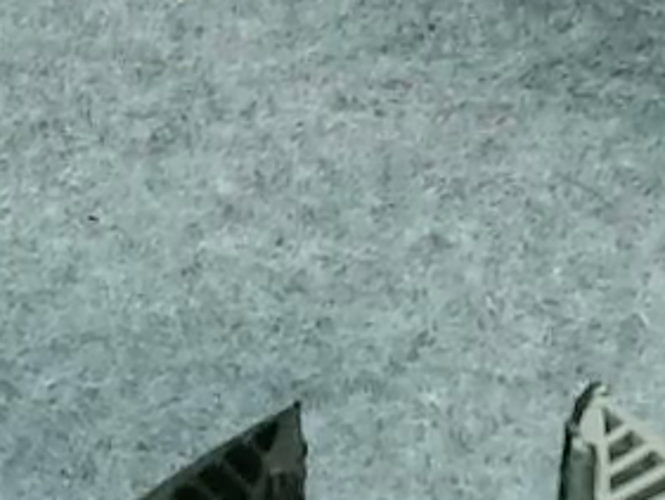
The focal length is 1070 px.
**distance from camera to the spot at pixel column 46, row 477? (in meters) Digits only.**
0.185

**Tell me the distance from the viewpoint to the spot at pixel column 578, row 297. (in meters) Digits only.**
0.178

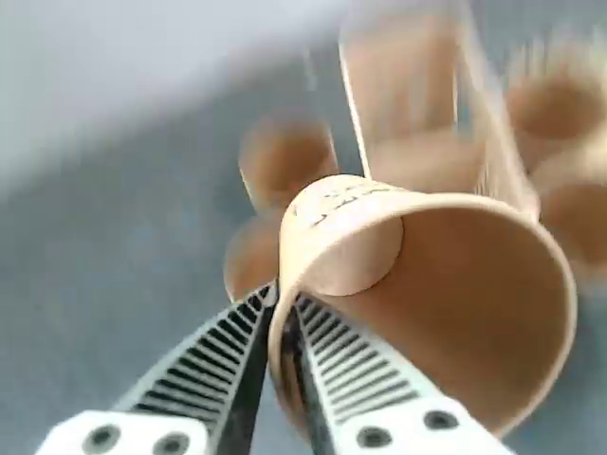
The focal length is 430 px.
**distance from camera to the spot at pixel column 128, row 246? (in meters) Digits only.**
0.436

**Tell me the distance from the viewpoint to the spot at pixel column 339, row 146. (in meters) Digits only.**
0.420

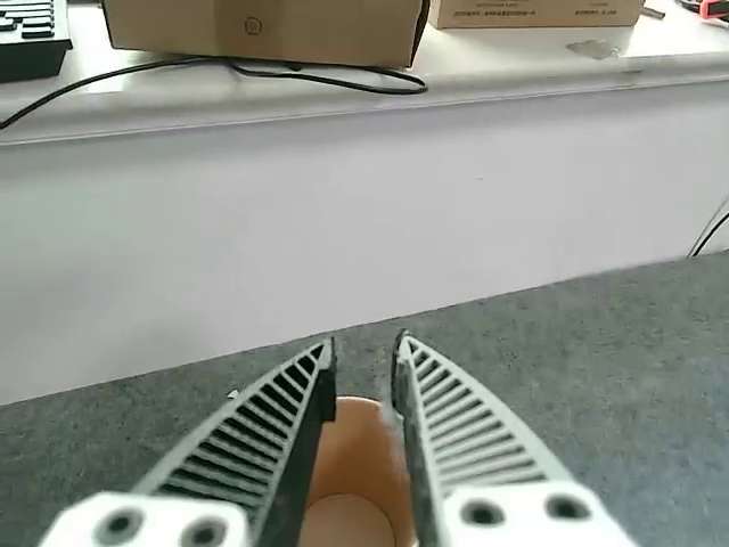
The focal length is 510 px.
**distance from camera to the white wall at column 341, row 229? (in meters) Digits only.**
0.447

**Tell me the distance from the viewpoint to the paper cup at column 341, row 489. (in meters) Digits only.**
0.276

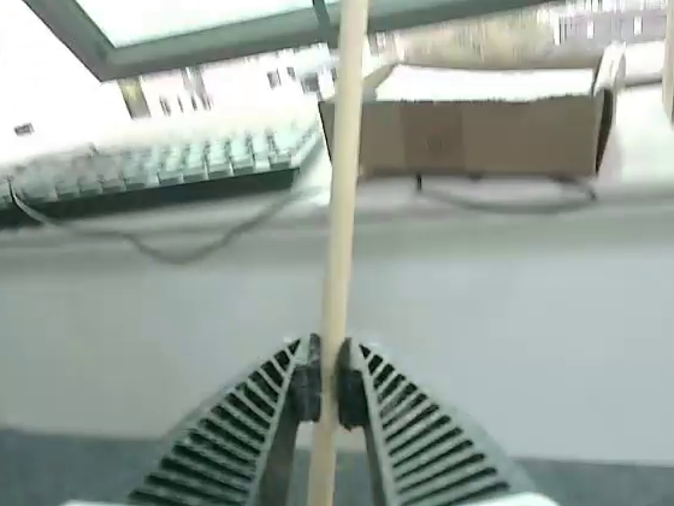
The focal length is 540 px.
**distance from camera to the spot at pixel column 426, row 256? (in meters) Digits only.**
0.410

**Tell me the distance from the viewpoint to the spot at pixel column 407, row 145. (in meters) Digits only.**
0.366

